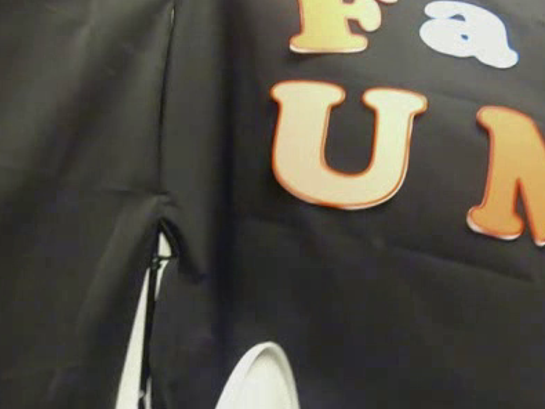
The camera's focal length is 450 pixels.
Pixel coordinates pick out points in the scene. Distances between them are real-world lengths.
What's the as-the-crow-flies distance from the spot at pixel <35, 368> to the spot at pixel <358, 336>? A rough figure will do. 71 cm
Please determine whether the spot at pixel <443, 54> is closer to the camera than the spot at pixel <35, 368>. no
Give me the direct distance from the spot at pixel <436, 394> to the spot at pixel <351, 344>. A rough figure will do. 24 cm
